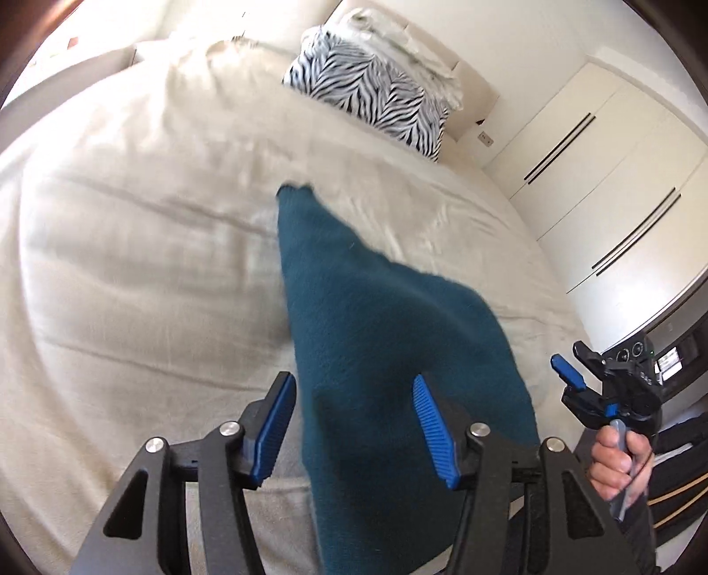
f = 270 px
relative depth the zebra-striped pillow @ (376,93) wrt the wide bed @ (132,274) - 51.5 cm
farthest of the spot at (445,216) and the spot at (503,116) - the spot at (503,116)
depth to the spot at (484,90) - 139.6 cm
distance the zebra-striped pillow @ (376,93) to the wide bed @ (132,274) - 84.9 cm
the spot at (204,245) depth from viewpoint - 18.5 cm
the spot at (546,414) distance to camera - 33.5 cm
